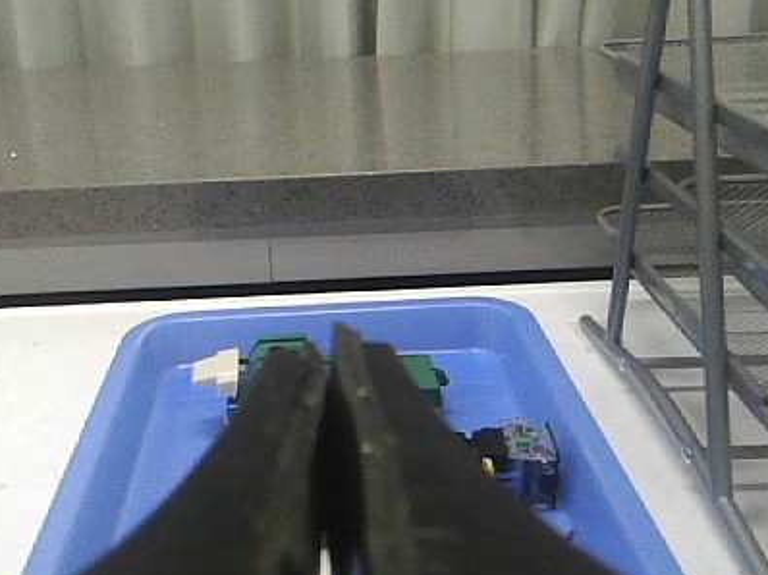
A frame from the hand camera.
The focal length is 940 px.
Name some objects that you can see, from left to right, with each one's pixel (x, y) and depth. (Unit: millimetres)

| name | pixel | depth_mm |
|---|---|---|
| green plastic part | [429, 379] | 530 |
| black plastic part | [491, 442] | 463 |

